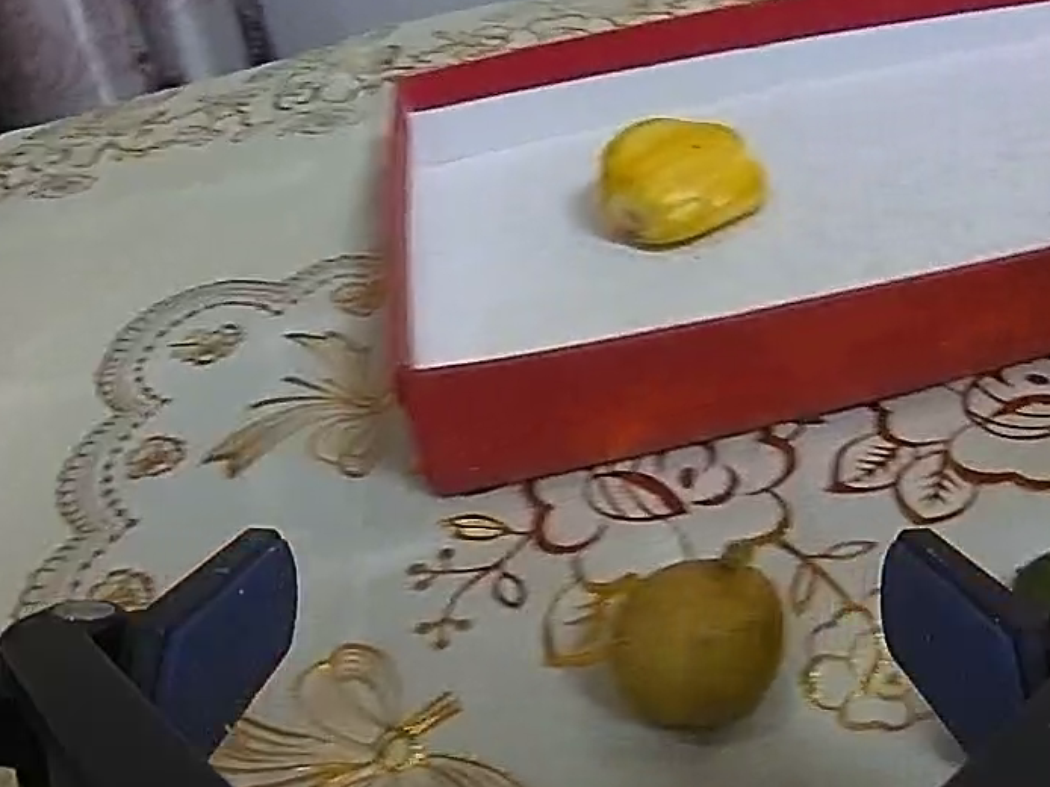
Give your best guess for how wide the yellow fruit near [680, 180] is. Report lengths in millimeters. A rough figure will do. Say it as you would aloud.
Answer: Forty-five millimetres.
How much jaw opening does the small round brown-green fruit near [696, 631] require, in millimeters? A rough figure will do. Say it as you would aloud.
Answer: Thirty millimetres.
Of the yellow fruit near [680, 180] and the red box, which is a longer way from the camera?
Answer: The yellow fruit.
